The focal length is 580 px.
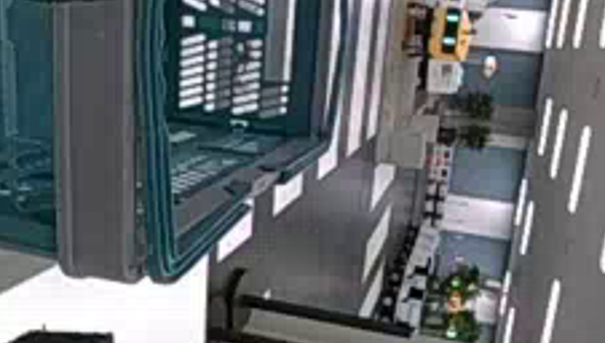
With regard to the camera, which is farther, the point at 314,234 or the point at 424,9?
the point at 424,9

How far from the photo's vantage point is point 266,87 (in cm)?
51.5

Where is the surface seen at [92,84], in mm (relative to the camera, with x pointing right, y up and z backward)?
(-78, 33, -220)

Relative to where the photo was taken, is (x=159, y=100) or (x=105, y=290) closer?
(x=159, y=100)

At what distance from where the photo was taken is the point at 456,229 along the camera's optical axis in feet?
38.164

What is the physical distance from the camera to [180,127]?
0.522 metres

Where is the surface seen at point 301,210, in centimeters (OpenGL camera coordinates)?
(-0.2, -26.2, -394.6)

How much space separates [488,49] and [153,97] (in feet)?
38.656

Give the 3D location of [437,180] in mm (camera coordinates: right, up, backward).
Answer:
(2808, -193, -11906)

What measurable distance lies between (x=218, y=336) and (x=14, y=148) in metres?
2.446

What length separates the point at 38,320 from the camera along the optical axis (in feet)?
1.350

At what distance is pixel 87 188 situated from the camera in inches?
8.98

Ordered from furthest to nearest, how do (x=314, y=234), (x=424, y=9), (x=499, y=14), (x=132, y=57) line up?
(x=499, y=14) → (x=424, y=9) → (x=314, y=234) → (x=132, y=57)

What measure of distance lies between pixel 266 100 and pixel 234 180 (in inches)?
6.93

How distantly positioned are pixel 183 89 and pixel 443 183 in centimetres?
1162.6

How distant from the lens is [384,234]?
8346 mm

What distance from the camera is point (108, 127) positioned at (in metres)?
0.222

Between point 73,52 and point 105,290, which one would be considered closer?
point 73,52

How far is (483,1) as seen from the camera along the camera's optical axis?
9.016 metres

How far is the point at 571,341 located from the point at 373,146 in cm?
346.2

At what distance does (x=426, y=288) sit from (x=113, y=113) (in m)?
10.626

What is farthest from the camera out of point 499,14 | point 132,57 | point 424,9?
point 499,14

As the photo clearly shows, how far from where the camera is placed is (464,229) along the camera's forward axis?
37.889ft
